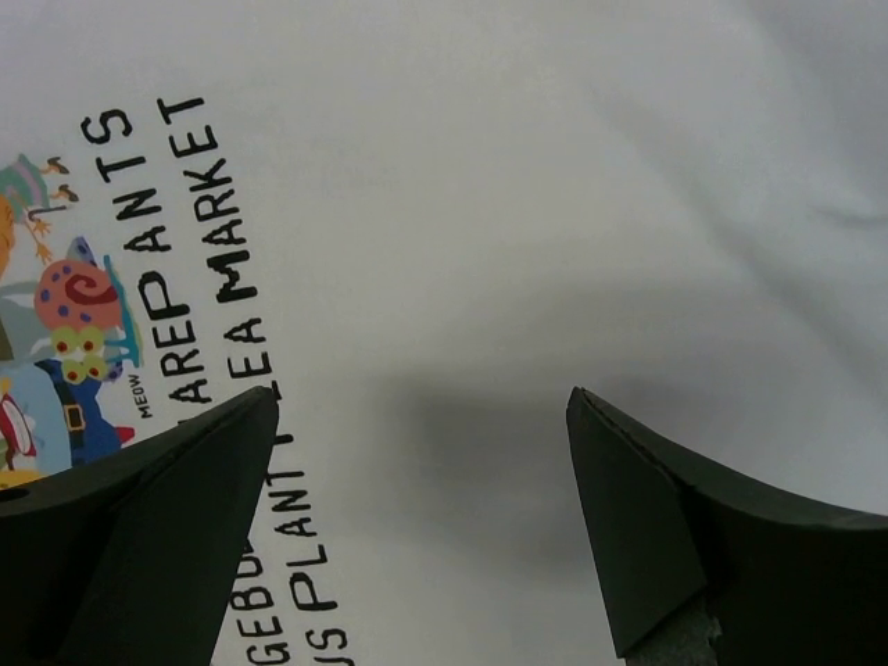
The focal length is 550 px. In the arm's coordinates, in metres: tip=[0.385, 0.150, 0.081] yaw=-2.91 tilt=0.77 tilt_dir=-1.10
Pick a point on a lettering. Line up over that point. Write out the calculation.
Lettering: at (239, 293)
Where the gripper would land: (464, 362)
Offset right in the picture ≈ -0.093 m
Offset up in the picture ≈ 0.025 m
Picture right, in the arm's axes = (cos(yaw), sin(yaw)) = (cos(-2.91), sin(-2.91)) = (-0.973, -0.230)
Picture up, in the arm's axes = (-sin(yaw), cos(yaw)) = (0.230, -0.973)
Move = offset right * picture right + offset up * picture up = -0.093 * (-0.973, -0.230) + 0.025 * (0.230, -0.973) = (0.096, -0.003) m
New position = tip + move = (0.385, 0.150) + (0.096, -0.003) = (0.481, 0.147) m
Length of the move = sqrt(0.096^2 + (-0.003)^2) = 0.096 m
Lined up before the move (within 0.02 m)? 0.096 >= 0.02, so no
